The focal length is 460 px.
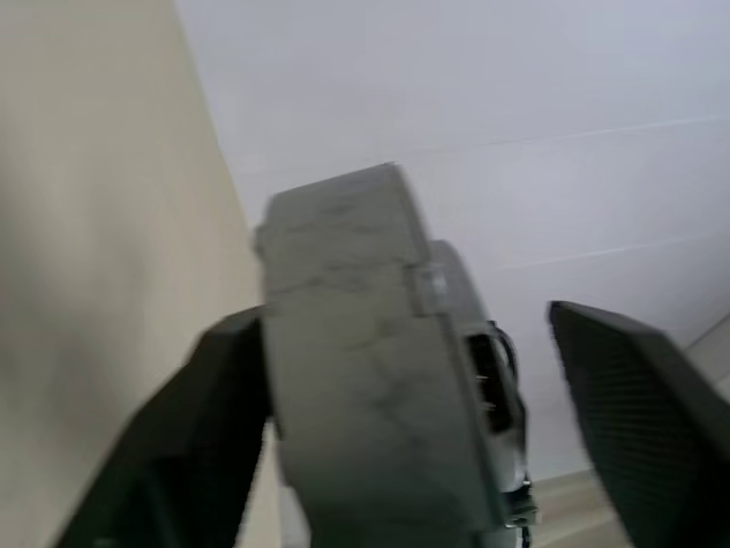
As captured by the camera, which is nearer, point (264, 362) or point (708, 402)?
point (708, 402)

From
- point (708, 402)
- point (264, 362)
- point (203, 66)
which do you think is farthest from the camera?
point (203, 66)

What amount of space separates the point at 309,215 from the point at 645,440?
0.072m

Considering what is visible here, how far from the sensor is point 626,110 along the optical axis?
23.74 inches

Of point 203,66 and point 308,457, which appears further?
point 203,66

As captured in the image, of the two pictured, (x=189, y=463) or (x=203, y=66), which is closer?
(x=189, y=463)

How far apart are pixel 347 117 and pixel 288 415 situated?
1.723ft

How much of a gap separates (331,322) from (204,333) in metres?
0.025

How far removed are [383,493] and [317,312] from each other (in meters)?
0.030

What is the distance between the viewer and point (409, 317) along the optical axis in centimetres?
7.4

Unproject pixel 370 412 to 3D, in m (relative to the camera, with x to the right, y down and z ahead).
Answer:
(0.001, 0.021, 0.069)

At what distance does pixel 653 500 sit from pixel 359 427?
47 millimetres

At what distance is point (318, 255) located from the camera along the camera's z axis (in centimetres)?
8.4

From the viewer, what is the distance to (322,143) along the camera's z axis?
568 millimetres

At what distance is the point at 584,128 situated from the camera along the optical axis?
613 millimetres

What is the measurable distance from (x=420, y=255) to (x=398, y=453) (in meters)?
0.033

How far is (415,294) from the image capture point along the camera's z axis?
0.248 ft

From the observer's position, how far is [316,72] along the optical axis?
0.506m

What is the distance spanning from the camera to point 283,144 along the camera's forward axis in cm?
56.1

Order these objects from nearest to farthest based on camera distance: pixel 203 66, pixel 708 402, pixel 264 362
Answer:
pixel 708 402 < pixel 264 362 < pixel 203 66

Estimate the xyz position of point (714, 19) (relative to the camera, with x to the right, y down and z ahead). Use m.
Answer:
(0.412, -0.302, 0.528)

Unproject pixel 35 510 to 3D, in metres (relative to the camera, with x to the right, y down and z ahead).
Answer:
(-0.095, 0.068, 0.128)

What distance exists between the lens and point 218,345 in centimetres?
8.0
